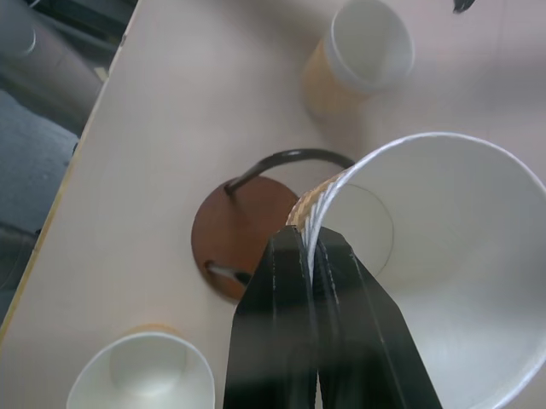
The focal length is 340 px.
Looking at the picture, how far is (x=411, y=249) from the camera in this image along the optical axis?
14.3 cm

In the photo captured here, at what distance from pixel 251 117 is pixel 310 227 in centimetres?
24.1

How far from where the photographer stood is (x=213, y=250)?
27.6 cm

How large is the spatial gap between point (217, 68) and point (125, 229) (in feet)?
0.532

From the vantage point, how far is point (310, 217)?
3.33 inches

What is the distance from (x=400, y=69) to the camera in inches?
10.82

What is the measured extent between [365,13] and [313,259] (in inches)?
10.14

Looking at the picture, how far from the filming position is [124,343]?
0.812 ft

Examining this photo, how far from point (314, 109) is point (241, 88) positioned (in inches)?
2.87

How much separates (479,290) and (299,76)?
10.49 inches

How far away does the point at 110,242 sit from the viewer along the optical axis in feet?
0.848

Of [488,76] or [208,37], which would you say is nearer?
[208,37]

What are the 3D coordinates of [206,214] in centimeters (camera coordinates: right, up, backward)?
(-5.1, -0.9, -27.8)

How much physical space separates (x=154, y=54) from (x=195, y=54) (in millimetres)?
35

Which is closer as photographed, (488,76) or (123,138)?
(123,138)

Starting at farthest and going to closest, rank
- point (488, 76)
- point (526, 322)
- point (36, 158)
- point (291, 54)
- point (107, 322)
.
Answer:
point (36, 158) > point (488, 76) > point (291, 54) > point (107, 322) > point (526, 322)

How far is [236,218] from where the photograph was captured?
0.928 feet

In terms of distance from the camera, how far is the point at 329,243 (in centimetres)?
7.7

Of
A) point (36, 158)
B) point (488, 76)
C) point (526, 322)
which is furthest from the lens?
point (36, 158)

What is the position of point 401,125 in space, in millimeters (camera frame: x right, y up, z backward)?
(143, 84, -362)

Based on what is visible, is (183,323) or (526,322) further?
(183,323)

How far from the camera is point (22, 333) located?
23.3 centimetres

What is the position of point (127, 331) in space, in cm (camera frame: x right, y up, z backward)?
(-10.6, -9.6, -25.3)
